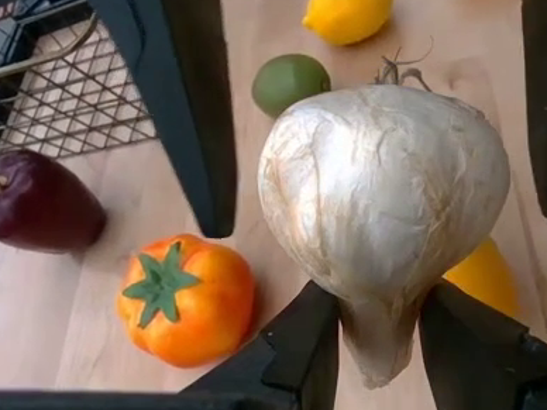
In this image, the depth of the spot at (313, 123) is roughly 78 mm.
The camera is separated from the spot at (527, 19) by 98 mm.
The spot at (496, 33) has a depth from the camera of 311 mm.
